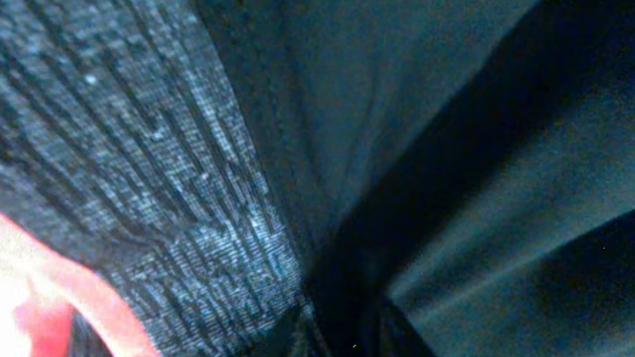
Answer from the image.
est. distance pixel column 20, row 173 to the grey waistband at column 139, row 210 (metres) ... 0.019
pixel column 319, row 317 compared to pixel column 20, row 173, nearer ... pixel column 20, row 173
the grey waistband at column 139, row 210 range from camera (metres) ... 0.076
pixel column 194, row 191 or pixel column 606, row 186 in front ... pixel column 194, row 191
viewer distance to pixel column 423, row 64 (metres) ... 0.085
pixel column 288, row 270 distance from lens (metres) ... 0.088
